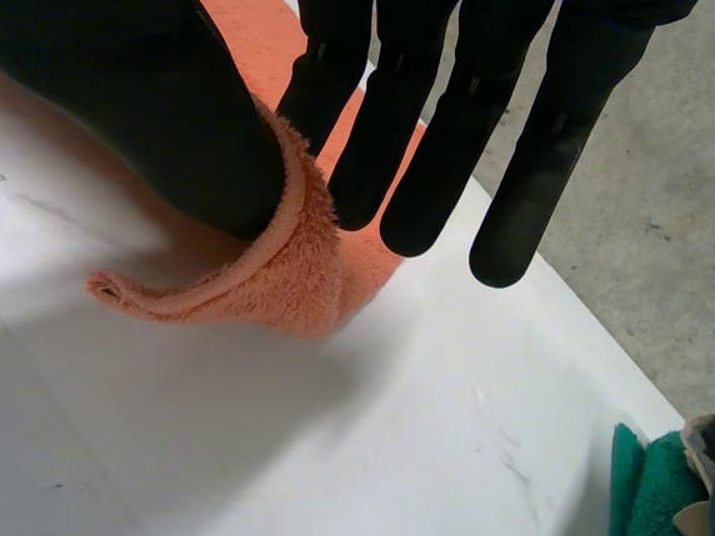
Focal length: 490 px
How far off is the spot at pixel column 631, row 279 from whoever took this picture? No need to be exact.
about 0.55 m
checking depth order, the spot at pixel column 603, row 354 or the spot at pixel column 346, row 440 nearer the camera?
the spot at pixel column 346, row 440
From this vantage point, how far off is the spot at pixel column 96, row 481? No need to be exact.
about 0.11 m
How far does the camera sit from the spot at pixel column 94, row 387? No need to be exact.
about 0.12 m
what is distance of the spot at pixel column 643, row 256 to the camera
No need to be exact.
about 0.54 m
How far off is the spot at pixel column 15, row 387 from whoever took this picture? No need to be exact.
about 0.11 m
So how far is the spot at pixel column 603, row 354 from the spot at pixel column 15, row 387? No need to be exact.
about 0.50 m
